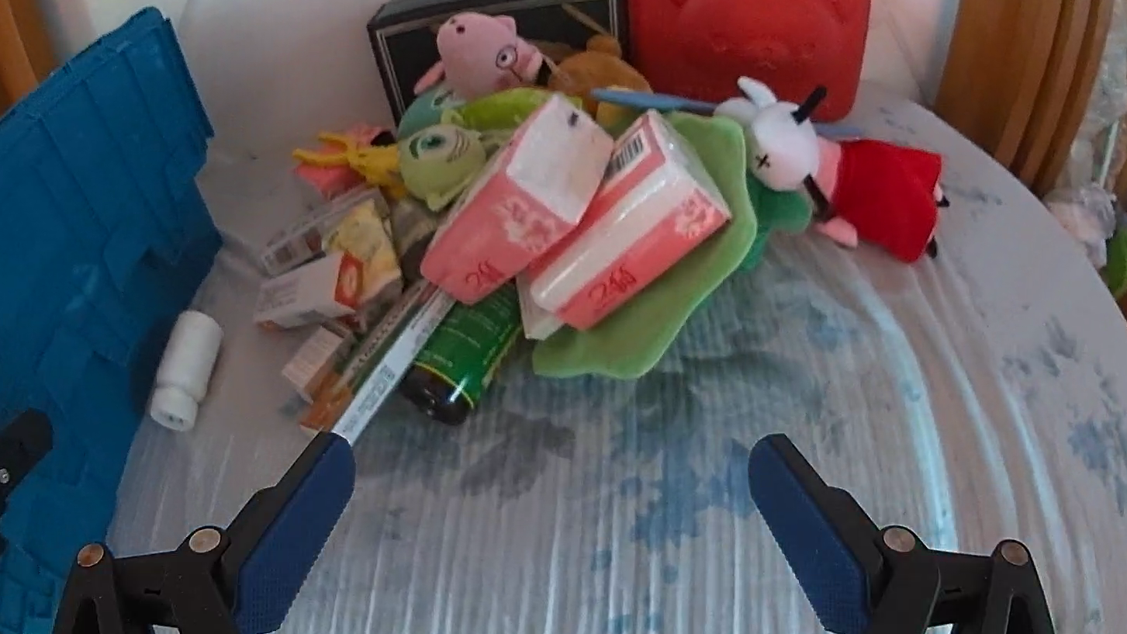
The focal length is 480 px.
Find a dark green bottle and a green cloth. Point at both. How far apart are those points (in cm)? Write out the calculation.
Dark green bottle: at (469, 357), depth ≈ 30.4 cm
Green cloth: at (638, 324), depth ≈ 27.7 cm
Offset across the image ≈ 10.6 cm
Depth offset = 30.4 − 27.7 = 2.7 cm
Total distance = √(offset across the image² + depth offset²) = √(10.6² + 2.7²) = 10.9 cm
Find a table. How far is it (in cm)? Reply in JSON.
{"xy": [638, 619], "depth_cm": 22.3}
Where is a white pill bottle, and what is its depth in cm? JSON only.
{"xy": [184, 368], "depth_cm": 31.6}
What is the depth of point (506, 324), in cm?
32.3
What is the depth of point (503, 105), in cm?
36.3
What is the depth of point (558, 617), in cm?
22.9
